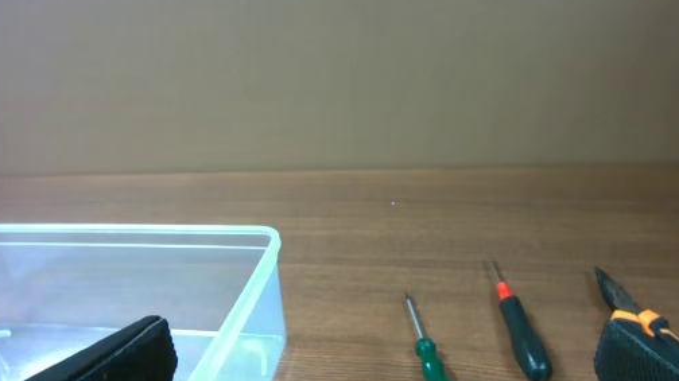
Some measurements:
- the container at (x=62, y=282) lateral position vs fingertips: 26 cm left.
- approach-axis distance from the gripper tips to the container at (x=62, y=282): 21 cm.
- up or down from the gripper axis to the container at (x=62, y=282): Down.
